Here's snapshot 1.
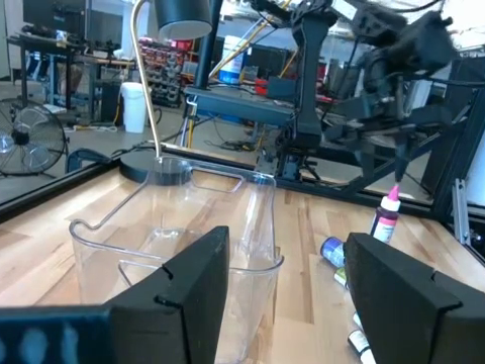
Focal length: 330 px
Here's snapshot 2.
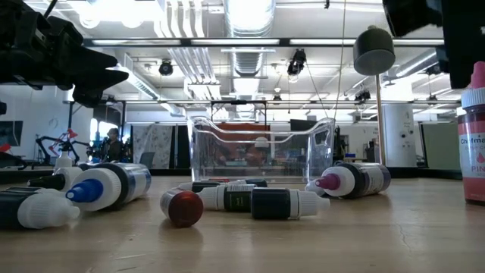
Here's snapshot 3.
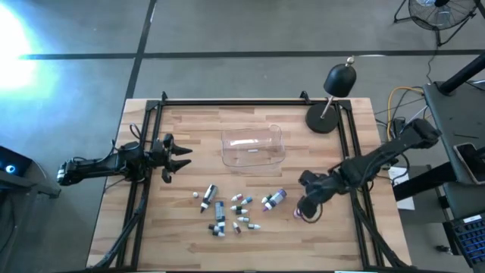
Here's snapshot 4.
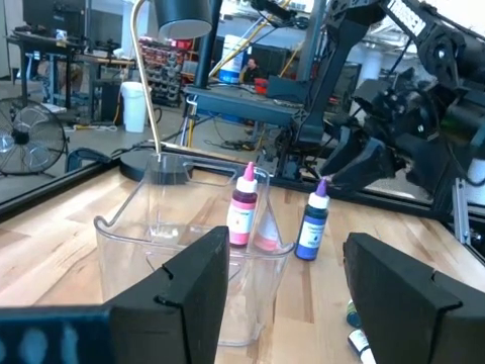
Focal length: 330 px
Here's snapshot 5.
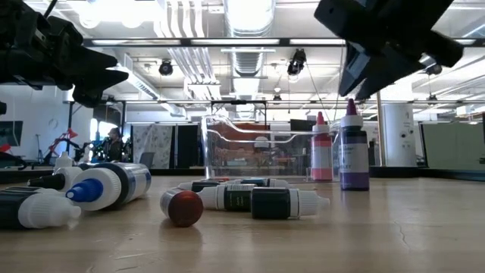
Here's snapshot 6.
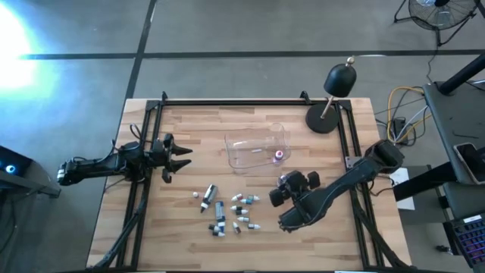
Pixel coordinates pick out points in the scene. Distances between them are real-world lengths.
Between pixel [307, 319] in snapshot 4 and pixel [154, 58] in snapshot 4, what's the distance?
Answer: 3.750 metres.
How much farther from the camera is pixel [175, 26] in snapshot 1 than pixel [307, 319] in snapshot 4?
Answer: 0.255 metres.
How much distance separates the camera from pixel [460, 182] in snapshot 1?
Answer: 0.728 metres.
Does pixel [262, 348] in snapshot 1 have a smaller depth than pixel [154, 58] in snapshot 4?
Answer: Yes.
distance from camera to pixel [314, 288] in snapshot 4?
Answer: 0.382 metres.
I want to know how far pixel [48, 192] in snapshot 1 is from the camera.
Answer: 0.500 metres.
